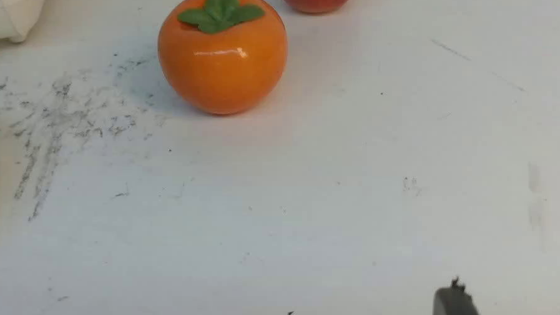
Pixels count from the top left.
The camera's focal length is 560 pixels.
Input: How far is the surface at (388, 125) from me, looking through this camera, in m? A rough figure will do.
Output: 0.36 m or so.
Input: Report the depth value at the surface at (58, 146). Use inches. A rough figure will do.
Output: Close to 14 in.
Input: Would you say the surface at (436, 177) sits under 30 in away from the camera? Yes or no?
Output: yes
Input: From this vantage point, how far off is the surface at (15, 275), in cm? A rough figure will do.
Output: 28 cm from the camera.
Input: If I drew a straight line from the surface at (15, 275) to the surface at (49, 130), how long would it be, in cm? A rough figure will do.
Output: Close to 12 cm.
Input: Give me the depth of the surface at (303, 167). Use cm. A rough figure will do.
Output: Roughly 33 cm.
